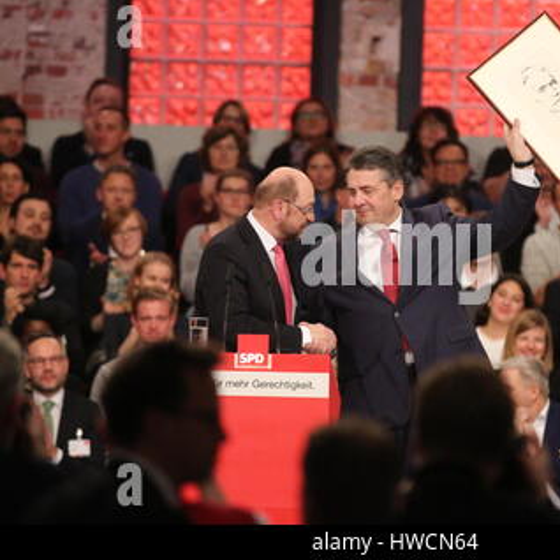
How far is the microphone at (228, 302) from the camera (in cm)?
1075.8
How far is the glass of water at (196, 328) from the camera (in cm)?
1016.4
